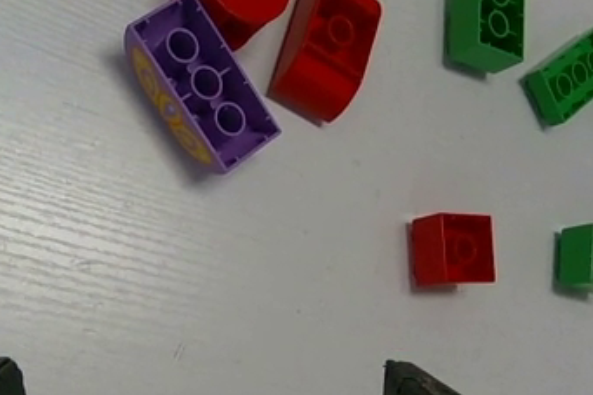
Swiping on a touchscreen showing this image from the long green brick at (579, 73) straight over to the purple brick at (186, 66), would the swipe go left or right?
1: left
2: right
Answer:
1
If the purple brick at (186, 66) were pushed directly away from the long green brick at (579, 73), would it move to the right or left in the image?
1: left
2: right
Answer:
1
